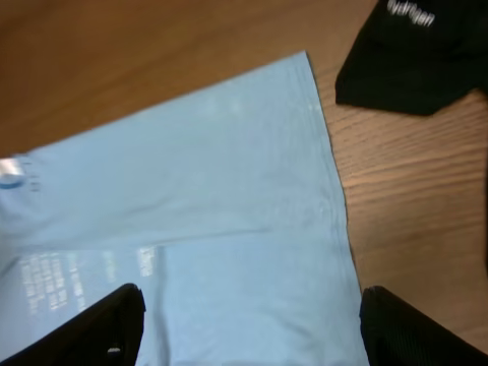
For the TCP to aim directly at the sleeve near (427,45), the required in-plane correction is 167 mm right and 60 mm up.
Moving straight along its axis, the tool tip reaches the level of the sleeve near (427,45) after 269 mm.
